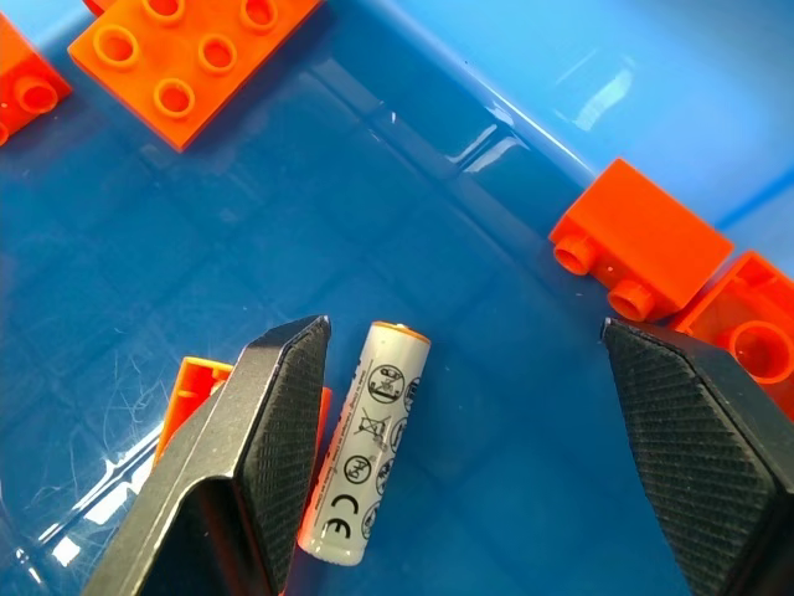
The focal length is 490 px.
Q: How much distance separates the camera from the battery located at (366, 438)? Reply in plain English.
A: Seen from the camera, the battery located at (366, 438) lies at a depth of 10.1 cm.
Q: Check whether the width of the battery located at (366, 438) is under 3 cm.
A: yes
